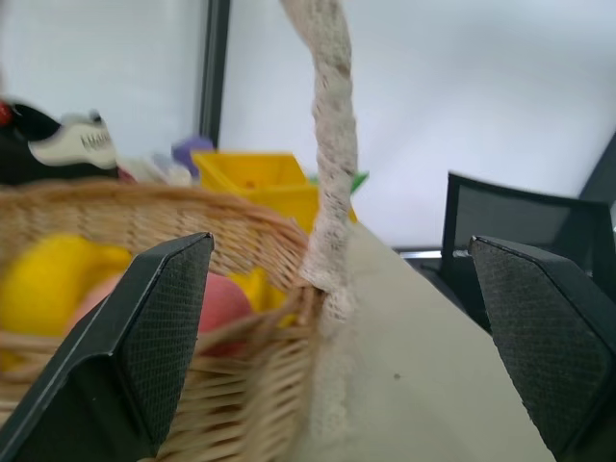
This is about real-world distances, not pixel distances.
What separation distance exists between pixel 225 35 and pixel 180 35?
9.4 centimetres

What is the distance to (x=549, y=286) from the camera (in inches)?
2.74

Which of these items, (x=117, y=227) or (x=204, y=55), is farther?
(x=204, y=55)

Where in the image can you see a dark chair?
(524,241)

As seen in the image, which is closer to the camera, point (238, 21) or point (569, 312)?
point (569, 312)

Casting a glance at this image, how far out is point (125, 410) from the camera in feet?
0.203

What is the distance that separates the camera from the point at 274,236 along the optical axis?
0.278m

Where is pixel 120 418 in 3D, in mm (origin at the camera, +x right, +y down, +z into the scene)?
(-30, 31, 61)

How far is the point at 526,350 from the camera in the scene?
77 mm

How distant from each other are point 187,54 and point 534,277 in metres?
0.866

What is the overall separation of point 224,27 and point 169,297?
0.833 m

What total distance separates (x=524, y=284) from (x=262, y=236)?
21.8 cm

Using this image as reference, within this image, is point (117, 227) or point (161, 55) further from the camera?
point (161, 55)

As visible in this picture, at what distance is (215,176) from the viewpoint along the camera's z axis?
0.450 meters

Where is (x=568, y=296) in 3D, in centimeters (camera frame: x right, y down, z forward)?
(4.7, 1.2, 6.6)

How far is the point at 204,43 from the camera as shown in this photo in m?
0.801

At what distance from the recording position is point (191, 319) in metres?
0.088

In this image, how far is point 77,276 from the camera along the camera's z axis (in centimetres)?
20.8
